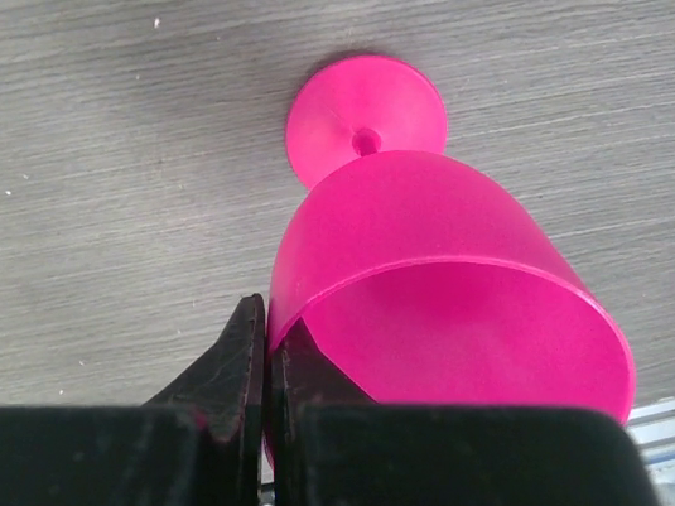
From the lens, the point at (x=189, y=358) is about 30 centimetres away.
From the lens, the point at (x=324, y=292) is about 10 centimetres away.
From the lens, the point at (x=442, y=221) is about 11 centimetres away.
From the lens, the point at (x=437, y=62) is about 26 centimetres away.
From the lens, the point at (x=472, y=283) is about 16 centimetres away.
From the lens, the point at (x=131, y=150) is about 24 centimetres away.
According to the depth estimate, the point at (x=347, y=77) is 24 centimetres from the camera.
